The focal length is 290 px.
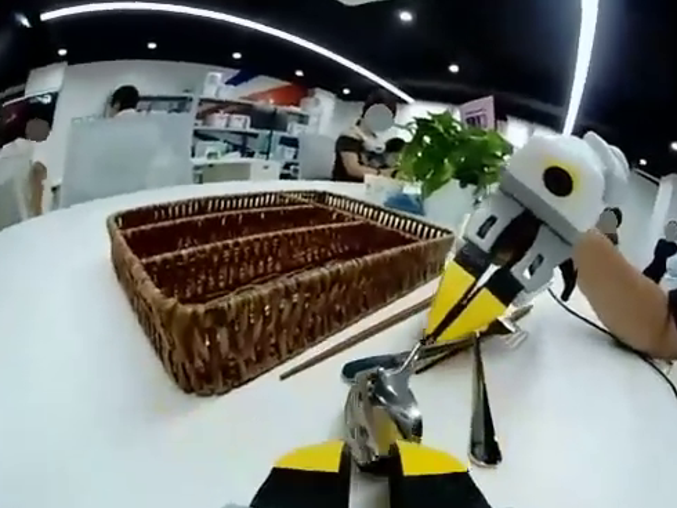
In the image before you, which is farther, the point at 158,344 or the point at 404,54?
the point at 404,54

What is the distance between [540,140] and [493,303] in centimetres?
11.5

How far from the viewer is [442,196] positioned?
0.737 m

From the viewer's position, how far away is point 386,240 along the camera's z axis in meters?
0.322

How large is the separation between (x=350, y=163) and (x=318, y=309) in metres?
1.477

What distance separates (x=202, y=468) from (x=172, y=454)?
0.015 metres

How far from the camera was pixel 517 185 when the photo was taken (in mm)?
179

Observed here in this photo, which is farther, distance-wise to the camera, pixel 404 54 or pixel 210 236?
pixel 404 54

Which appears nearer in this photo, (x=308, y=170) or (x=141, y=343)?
(x=141, y=343)

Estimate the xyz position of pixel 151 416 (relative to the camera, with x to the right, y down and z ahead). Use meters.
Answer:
(-0.091, 0.069, 0.100)

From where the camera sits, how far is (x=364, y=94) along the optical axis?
5.048 metres

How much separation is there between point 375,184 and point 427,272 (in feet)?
2.035

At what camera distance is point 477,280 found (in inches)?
6.53

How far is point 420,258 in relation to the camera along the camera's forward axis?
0.913 ft

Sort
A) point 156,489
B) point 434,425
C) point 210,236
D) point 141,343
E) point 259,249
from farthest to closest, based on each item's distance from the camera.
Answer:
point 210,236 > point 259,249 > point 141,343 > point 434,425 > point 156,489

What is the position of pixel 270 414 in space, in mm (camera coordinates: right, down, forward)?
(-35, 75, 121)

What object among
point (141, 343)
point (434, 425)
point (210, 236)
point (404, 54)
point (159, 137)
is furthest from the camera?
point (404, 54)

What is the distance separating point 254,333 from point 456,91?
5.067m

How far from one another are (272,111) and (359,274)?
4.050 metres

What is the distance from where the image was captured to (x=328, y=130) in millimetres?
5459

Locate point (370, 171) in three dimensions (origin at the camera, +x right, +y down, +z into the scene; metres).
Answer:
(0.169, -0.456, 1.559)

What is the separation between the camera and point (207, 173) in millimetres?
2990

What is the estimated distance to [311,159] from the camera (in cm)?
176.3
